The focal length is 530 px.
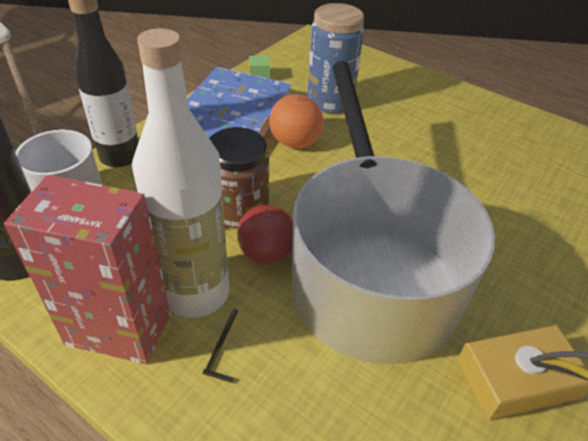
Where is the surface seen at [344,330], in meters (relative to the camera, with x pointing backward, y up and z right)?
(-0.519, -0.108, 0.050)

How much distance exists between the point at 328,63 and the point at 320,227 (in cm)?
29.0

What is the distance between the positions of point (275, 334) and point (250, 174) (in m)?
0.18

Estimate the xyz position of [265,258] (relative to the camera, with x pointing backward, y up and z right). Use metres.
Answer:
(-0.598, -0.043, -0.033)

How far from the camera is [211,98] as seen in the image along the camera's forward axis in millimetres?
831

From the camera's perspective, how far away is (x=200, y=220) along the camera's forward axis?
0.48 meters

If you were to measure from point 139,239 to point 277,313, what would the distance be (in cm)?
19.2

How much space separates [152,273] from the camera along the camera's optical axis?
501 millimetres

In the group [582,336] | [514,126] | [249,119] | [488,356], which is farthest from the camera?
[514,126]

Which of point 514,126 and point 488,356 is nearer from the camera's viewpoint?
point 488,356

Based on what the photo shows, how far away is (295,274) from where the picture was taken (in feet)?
1.82

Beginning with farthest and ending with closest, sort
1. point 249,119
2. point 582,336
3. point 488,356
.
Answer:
point 249,119 → point 582,336 → point 488,356

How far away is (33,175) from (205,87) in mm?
330

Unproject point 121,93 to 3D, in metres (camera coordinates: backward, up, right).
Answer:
(-0.680, 0.163, -0.221)

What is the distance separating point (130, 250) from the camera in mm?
443

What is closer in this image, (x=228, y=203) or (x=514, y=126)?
(x=228, y=203)

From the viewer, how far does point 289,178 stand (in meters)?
0.74

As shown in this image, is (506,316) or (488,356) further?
(506,316)

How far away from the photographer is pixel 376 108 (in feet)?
2.88

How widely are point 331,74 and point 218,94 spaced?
0.18m

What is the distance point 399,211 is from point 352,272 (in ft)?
0.32

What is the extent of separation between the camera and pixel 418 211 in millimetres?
634

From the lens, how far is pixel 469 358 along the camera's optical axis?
0.53 m
